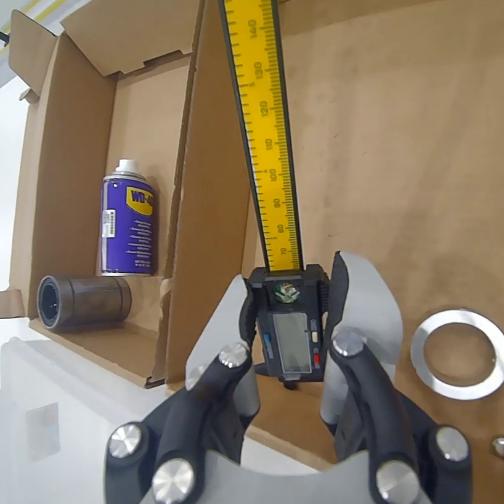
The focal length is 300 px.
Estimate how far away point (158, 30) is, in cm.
25.7
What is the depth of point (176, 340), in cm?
20.2
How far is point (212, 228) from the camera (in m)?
0.218
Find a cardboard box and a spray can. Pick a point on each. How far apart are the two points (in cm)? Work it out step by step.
Cardboard box: at (488, 137), depth ≈ 16.4 cm
Spray can: at (127, 195), depth ≈ 26.7 cm
Gap across the image ≈ 26.3 cm
Depth gap = 26.7 - 16.4 = 10.3 cm
Total distance = sqrt(gap across the image^2 + depth gap^2) = sqrt(26.3^2 + 10.3^2) = 28.2 cm
